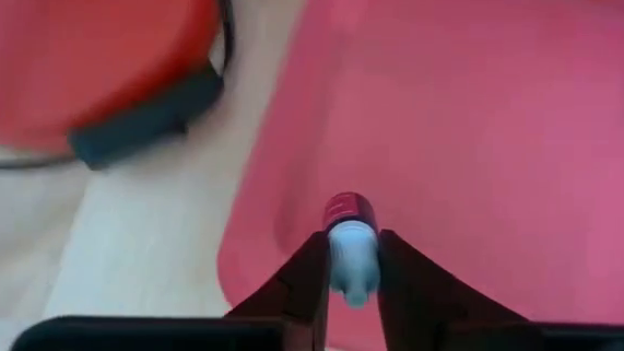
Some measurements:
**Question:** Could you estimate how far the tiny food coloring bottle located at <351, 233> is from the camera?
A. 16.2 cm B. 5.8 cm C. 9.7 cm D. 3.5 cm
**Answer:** C

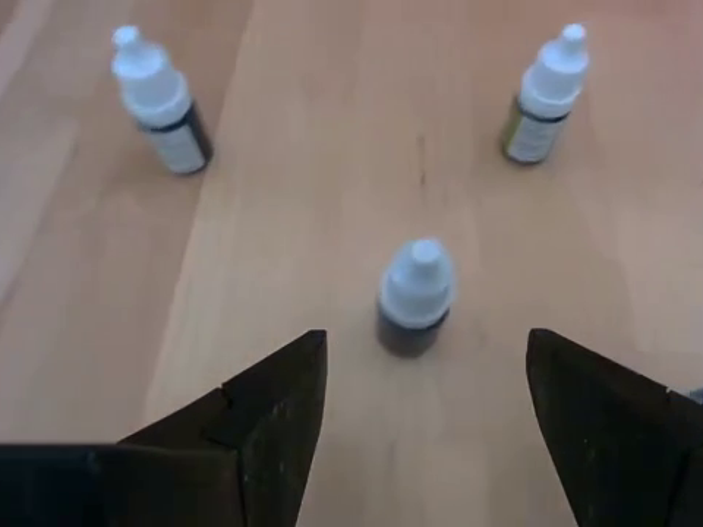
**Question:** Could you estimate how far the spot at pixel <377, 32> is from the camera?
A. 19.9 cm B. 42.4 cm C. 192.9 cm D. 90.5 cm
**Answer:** A

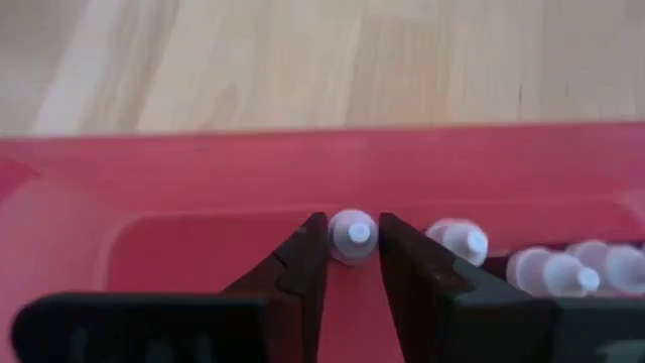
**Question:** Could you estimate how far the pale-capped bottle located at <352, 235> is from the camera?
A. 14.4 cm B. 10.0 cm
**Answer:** B

